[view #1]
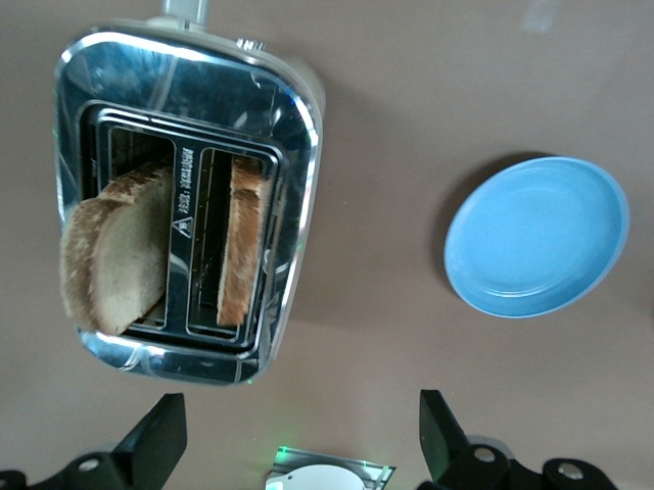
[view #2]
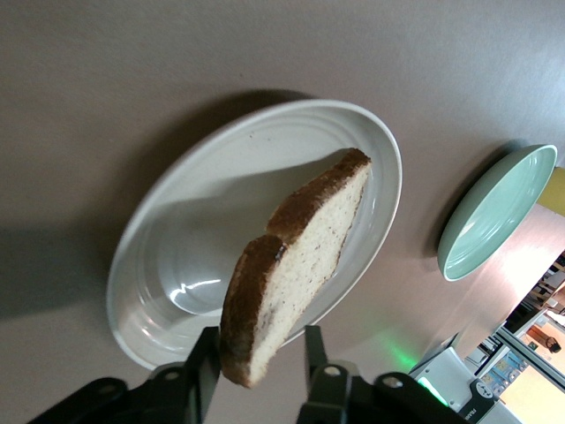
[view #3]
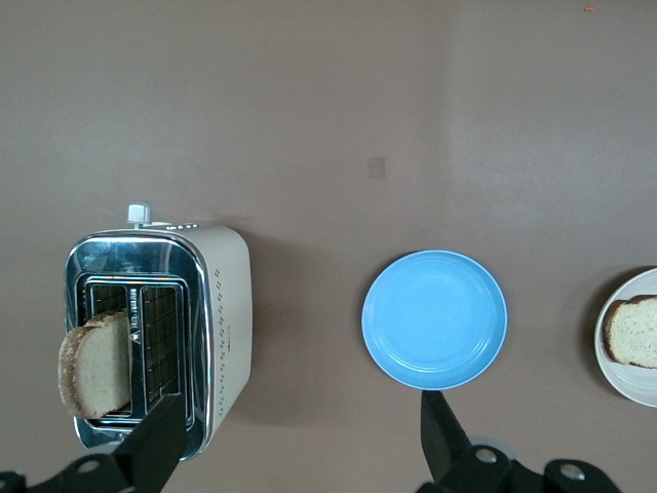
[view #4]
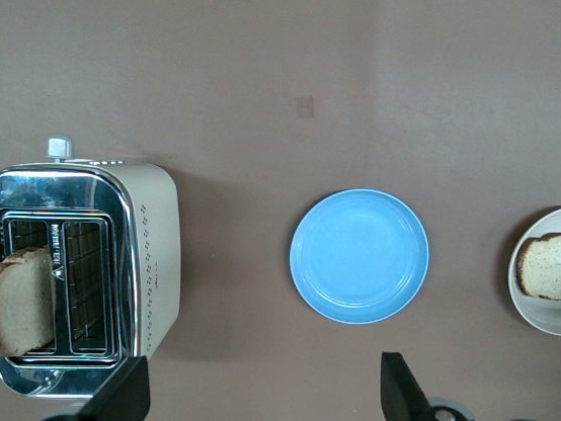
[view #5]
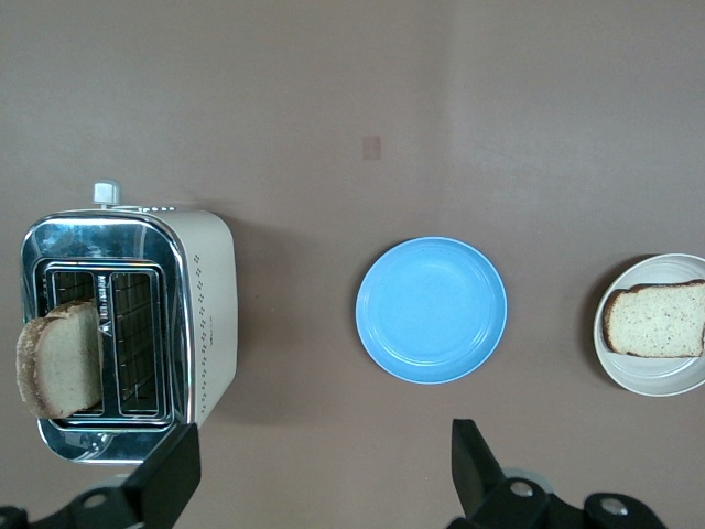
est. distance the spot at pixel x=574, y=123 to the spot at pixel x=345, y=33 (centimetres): 31.4
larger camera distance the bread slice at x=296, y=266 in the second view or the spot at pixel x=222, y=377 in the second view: spot at pixel x=222, y=377 in the second view
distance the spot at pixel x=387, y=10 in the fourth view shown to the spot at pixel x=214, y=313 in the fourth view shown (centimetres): 49.6
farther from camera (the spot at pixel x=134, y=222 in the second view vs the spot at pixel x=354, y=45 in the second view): spot at pixel x=354, y=45 in the second view
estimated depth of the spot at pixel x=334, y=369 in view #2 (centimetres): 11.6
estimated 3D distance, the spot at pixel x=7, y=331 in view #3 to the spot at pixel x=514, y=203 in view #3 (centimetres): 77.6
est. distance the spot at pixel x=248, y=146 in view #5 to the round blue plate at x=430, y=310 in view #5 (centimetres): 32.0
